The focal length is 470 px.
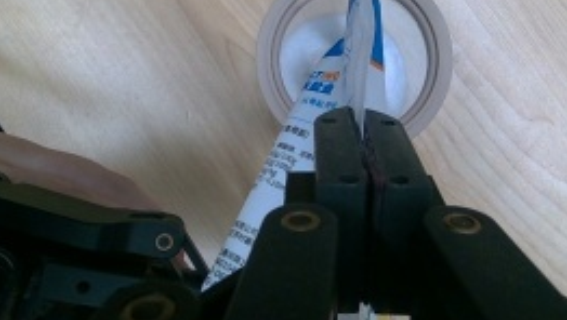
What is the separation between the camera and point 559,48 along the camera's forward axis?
0.877ft

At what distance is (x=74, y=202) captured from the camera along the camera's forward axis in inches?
5.48

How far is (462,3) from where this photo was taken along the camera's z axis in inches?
10.60

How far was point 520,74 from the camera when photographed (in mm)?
270

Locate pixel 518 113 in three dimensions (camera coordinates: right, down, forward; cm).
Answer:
(14.1, -2.8, 27.1)

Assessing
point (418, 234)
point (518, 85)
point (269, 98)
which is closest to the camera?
point (418, 234)

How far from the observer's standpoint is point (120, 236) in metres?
0.135

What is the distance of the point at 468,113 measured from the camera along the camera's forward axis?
0.895ft

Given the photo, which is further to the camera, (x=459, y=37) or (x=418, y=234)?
(x=459, y=37)

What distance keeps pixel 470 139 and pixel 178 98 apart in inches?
6.91

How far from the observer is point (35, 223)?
0.425ft

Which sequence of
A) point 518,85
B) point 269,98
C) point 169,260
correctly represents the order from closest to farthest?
1. point 169,260
2. point 269,98
3. point 518,85

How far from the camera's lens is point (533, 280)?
0.060 meters

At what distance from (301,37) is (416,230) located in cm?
13.0

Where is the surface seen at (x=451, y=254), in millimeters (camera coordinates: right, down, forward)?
(24, 13, 67)

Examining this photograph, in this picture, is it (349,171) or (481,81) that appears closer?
(349,171)

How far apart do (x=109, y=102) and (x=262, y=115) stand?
3.61 inches

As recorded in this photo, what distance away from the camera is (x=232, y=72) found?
0.917 ft

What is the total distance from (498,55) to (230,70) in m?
0.161

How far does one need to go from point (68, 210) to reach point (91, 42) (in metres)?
0.180

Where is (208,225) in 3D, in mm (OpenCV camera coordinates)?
(-44, 39, 285)

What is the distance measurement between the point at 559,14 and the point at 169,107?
240mm

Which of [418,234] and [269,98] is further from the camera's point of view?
[269,98]
